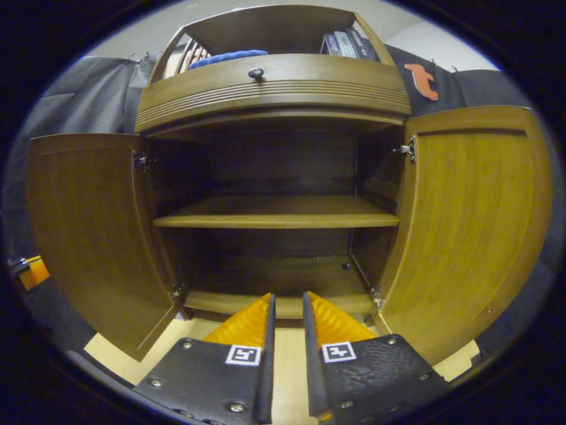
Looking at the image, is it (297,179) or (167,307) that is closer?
(167,307)

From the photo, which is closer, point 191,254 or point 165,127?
point 165,127

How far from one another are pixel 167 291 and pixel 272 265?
0.392 meters

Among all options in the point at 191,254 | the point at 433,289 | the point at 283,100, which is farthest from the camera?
the point at 191,254

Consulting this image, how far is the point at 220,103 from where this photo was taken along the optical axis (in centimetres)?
26.8

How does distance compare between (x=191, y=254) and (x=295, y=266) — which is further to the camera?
(x=295, y=266)

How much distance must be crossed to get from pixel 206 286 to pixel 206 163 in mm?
491

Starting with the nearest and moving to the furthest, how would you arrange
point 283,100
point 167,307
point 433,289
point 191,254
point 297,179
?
point 433,289 < point 283,100 < point 167,307 < point 191,254 < point 297,179

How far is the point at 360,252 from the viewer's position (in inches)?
23.55

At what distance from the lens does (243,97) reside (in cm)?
26.4

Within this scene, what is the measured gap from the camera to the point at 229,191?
668mm

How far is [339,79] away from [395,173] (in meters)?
0.238

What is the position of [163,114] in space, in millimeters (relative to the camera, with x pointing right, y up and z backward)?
(-241, 227, -275)

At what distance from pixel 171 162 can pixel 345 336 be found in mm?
542

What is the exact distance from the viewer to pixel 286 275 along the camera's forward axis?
0.612 meters

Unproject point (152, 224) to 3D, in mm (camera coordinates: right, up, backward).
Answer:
(-305, -28, -366)

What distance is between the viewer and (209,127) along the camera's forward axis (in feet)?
1.152

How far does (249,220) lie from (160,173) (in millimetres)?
276

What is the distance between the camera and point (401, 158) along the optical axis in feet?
0.981

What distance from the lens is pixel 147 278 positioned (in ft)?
1.048

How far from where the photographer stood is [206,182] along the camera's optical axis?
65.6cm

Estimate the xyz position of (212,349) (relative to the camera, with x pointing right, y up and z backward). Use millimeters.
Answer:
(-34, -73, -62)

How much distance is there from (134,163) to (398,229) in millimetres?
569
